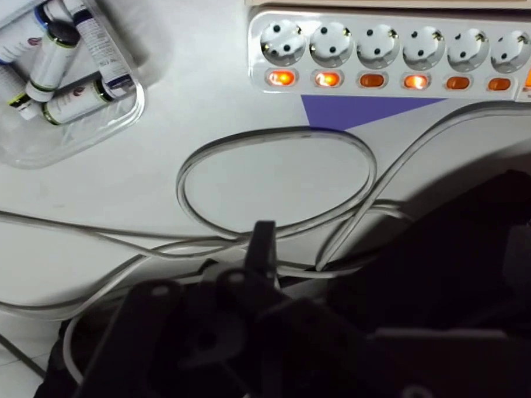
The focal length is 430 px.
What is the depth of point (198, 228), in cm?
51.1
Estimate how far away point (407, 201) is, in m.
0.525
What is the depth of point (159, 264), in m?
0.528
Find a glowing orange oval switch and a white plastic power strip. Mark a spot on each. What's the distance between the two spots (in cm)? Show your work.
Glowing orange oval switch: pixel (498, 84), depth ≈ 41.2 cm
White plastic power strip: pixel (412, 54), depth ≈ 39.8 cm
Offset in the image plane ≈ 8.9 cm
Depth offset = 41.2 − 39.8 = 1.4 cm
Distance = √(offset in the image plane² + depth offset²) = √(8.9² + 1.4²) = 9.0 cm
